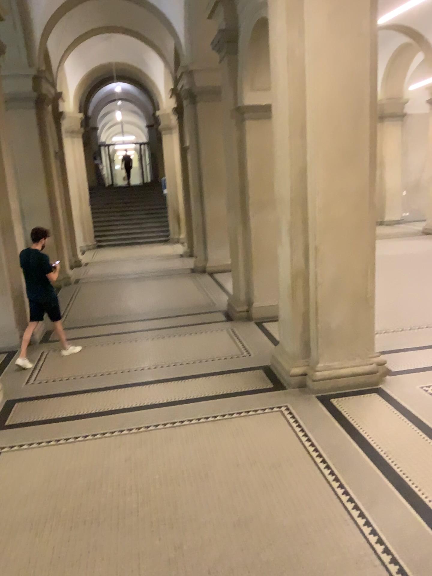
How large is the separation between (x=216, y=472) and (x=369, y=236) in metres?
2.69

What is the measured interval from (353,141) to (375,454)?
2809 millimetres

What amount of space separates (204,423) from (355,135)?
3061mm

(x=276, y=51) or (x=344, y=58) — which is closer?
(x=344, y=58)

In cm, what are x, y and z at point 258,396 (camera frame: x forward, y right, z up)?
(493, 43, -113)

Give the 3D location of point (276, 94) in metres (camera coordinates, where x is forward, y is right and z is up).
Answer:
(4.71, 0.59, 1.89)

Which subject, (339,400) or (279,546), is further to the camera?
(339,400)

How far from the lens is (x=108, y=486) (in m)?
3.61

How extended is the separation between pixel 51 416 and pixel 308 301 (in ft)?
9.16

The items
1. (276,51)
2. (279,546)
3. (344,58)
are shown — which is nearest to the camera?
(279,546)

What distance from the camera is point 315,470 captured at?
364cm

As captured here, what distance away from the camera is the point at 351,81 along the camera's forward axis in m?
4.40

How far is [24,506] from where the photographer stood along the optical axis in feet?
11.3

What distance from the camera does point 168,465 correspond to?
382 cm

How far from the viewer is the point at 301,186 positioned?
15.3 feet

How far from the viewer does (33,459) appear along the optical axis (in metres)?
4.03

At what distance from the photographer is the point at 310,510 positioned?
3.21m

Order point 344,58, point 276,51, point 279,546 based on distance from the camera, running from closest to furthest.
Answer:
point 279,546, point 344,58, point 276,51

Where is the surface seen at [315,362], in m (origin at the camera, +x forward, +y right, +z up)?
(4.97, 1.02, -0.79)

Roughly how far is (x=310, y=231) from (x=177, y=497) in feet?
8.76

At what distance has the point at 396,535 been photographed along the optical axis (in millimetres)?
2949

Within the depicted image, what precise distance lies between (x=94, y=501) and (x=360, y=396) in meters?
2.72
